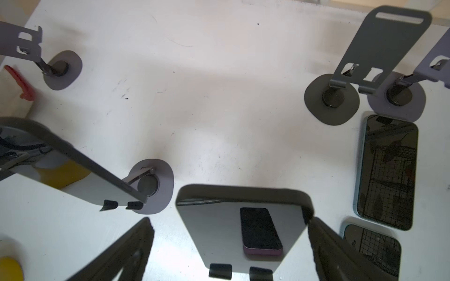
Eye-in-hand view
Q1. Follow the gripper's pointing line: does it get within 1 centimetre of the phone seen at (261, 242)?
A1. No.

